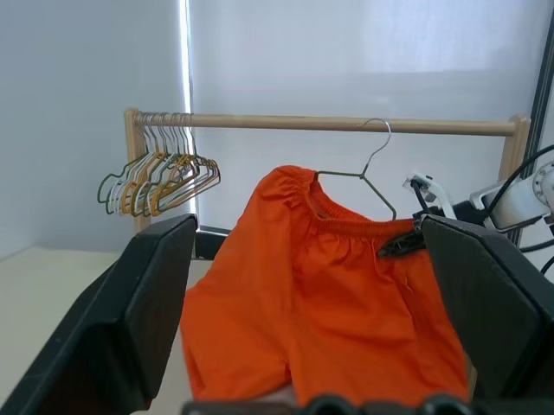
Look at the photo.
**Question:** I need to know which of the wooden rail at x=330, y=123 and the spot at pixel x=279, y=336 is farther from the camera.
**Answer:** the wooden rail at x=330, y=123

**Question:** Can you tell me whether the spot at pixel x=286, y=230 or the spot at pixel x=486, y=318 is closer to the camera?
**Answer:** the spot at pixel x=486, y=318

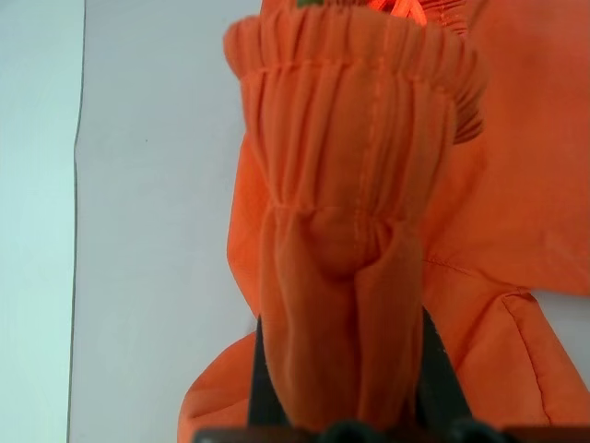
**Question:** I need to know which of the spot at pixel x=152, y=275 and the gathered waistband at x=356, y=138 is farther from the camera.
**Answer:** the spot at pixel x=152, y=275

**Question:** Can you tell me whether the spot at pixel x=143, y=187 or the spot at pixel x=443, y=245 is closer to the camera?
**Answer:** the spot at pixel x=443, y=245

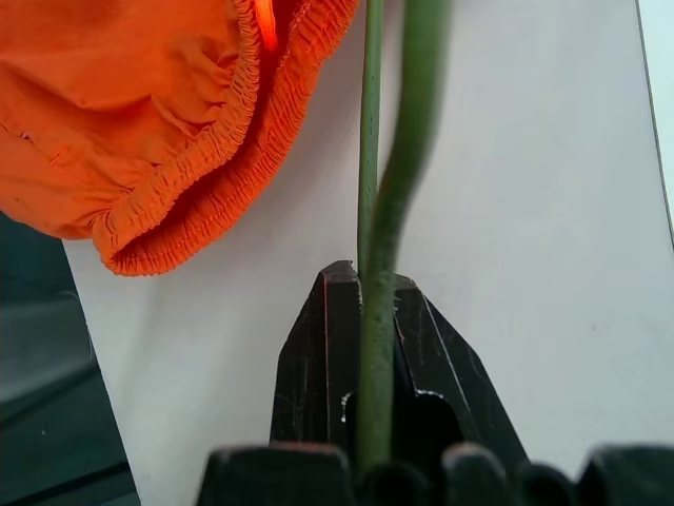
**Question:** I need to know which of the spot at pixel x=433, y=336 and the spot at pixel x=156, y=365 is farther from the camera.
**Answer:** the spot at pixel x=156, y=365

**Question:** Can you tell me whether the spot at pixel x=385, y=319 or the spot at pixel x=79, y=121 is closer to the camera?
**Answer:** the spot at pixel x=385, y=319

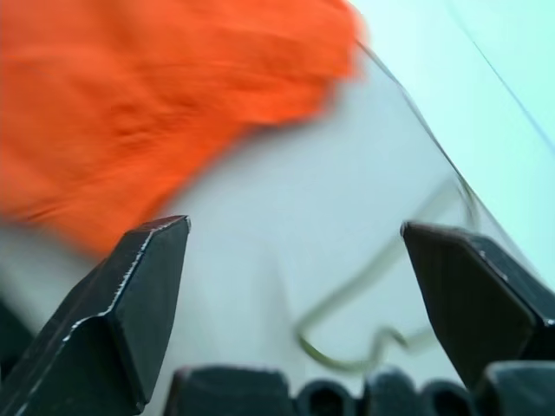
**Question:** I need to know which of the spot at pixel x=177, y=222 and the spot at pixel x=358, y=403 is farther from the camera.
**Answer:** the spot at pixel x=177, y=222

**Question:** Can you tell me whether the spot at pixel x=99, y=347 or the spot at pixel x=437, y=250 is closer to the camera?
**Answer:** the spot at pixel x=99, y=347

